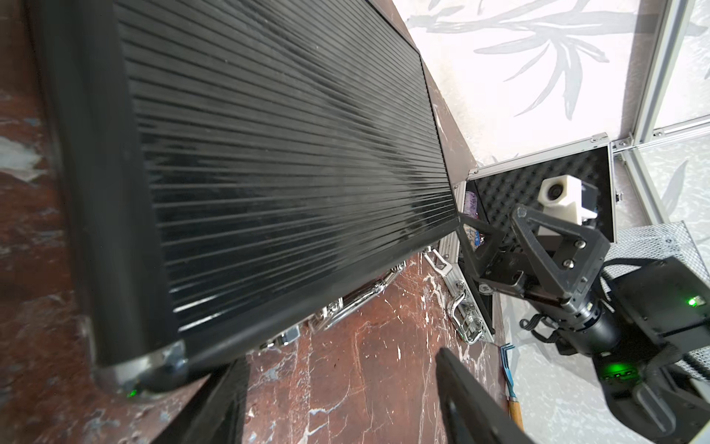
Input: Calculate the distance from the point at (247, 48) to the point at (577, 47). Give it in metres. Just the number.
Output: 0.703
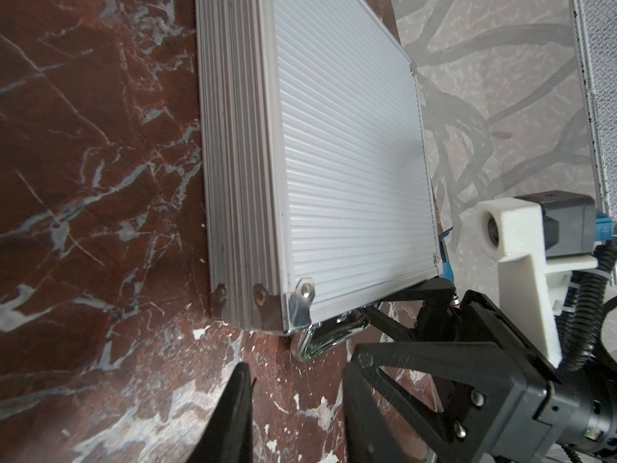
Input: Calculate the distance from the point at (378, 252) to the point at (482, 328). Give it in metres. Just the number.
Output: 0.078
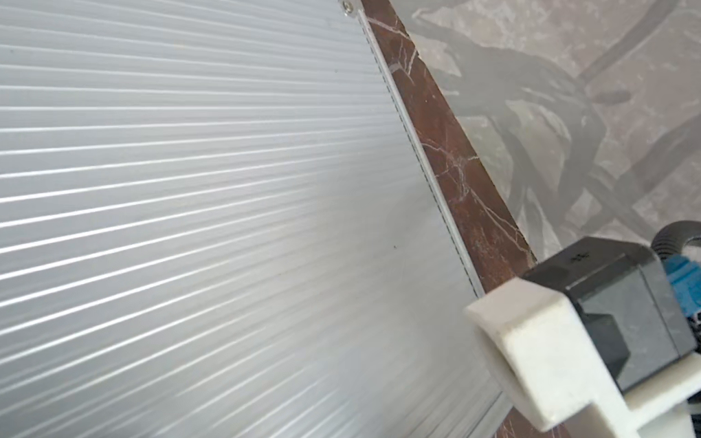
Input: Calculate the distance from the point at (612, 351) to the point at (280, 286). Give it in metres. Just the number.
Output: 0.093
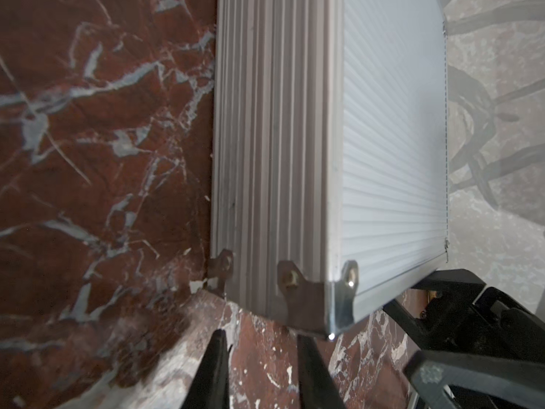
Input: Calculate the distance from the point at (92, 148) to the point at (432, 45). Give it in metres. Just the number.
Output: 0.232
